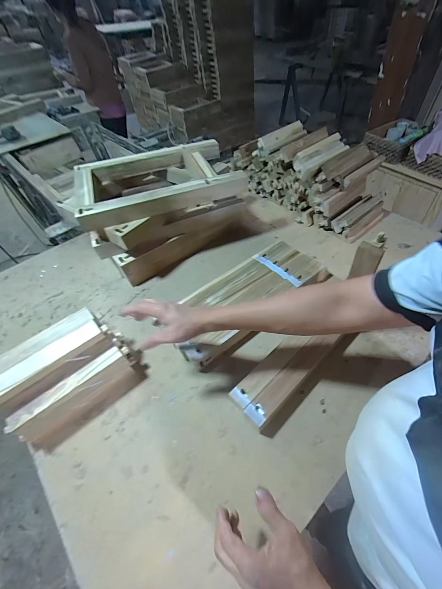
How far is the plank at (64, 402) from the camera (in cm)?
55.4
